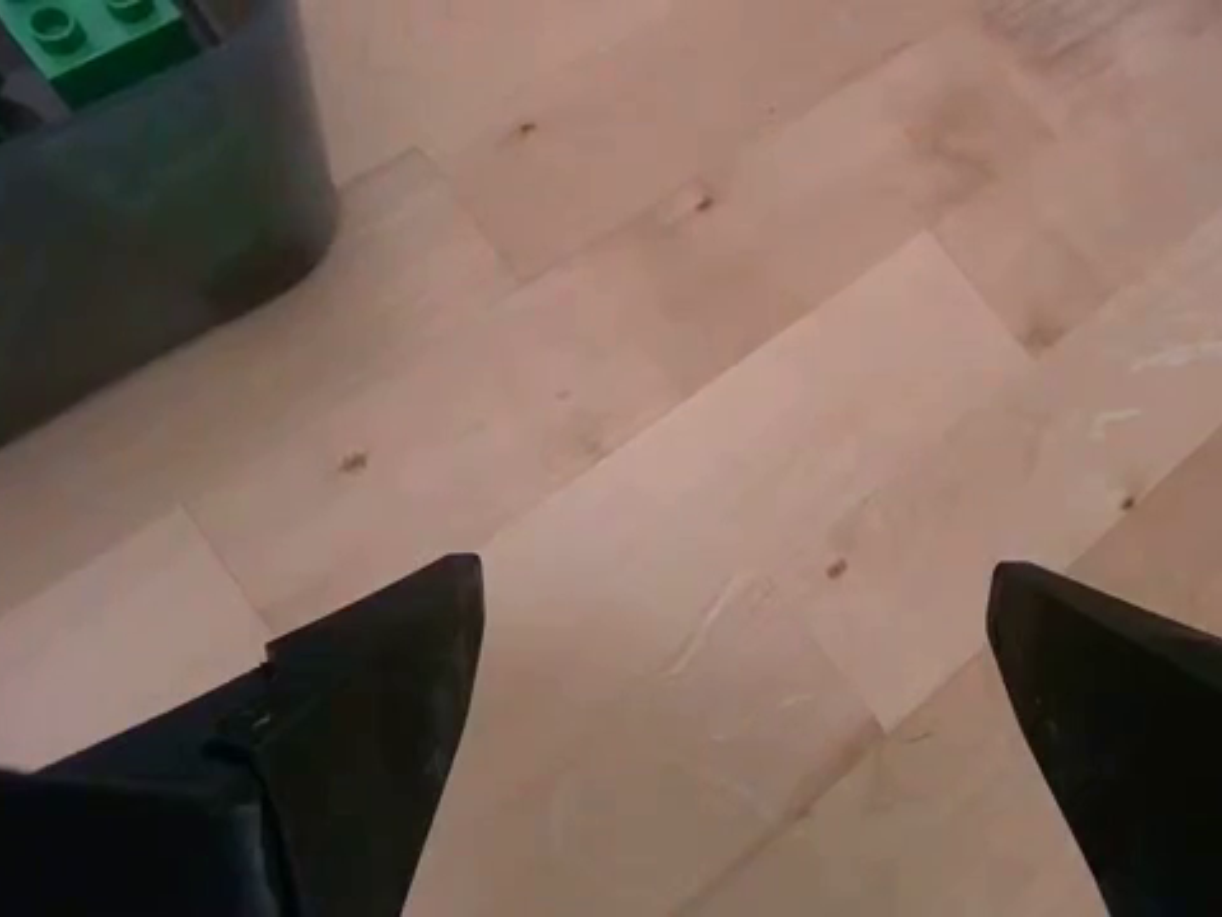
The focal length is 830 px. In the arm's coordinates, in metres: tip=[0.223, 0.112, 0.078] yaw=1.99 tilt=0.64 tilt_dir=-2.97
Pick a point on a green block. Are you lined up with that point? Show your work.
Green block: at (100, 42)
Where the gripper would land if it went straight down: (640, 648)
Gap right in the picture ≈ -0.124 m
Gap up in the picture ≈ 0.127 m
Picture right, in the arm's axes = (cos(yaw), sin(yaw)) = (cos(1.99), sin(1.99)) = (-0.407, 0.913)
Picture up, in the arm's axes = (-sin(yaw), cos(yaw)) = (-0.913, -0.407)
Move = gap right × picture right + gap up × picture up = -0.124 × (-0.407, 0.913) + 0.127 × (-0.913, -0.407) = (-0.065, -0.165) m
New position = tip + move = (0.223, 0.112) + (-0.065, -0.165) = (0.158, -0.053) m
Length of the move = √((-0.065)² + (-0.165)²) = 0.177 m
Lined up (within 0.02 m)? 0.177 ≥ 0.02, so no
